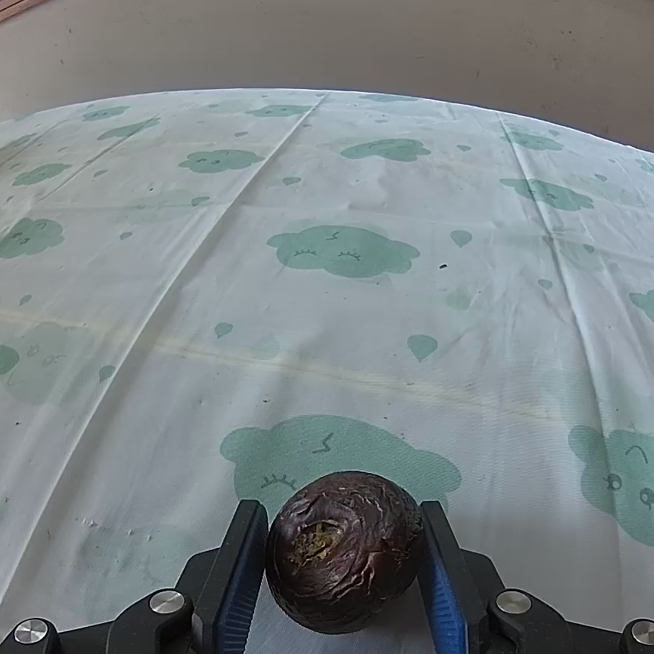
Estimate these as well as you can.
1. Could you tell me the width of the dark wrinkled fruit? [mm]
39 millimeters.
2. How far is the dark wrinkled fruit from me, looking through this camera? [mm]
97 millimeters.
